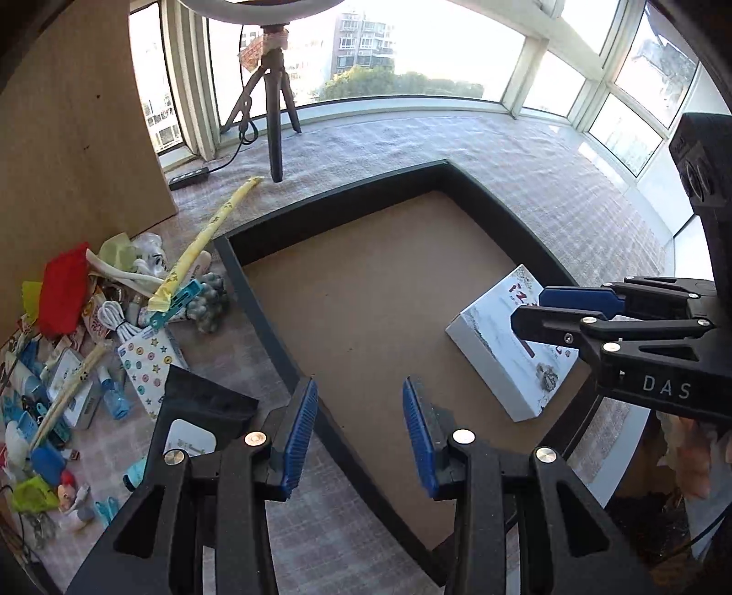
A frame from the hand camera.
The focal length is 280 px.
What's the distance to the spot at (149, 366) from the camera position? Roughly is fine. Use a full sentence. Seen from the camera, the spot at (149, 366) lies at a depth of 19 cm.
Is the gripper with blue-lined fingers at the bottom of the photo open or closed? It is open.
i need the depth for the surface at (491, 308)
Roughly is fine. Use a full sentence. The picture puts the surface at (491, 308) at a depth of 24 cm.
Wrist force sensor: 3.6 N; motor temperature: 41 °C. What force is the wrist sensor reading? The wrist force sensor reads 3.6 N.
Is the long yellow wrapper at (206, 233) further away from the camera than the black pouch at (201, 407)? True or false? True
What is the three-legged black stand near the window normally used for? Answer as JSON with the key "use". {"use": "holding up a light, camera or similar equipment"}
Q: distance between the surface at (398, 381) and the surface at (121, 337)? Roughly is fine. Use a full sentence. The segment joining the surface at (398, 381) and the surface at (121, 337) has a length of 27 cm.
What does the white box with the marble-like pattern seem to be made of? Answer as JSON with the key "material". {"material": "cardboard"}
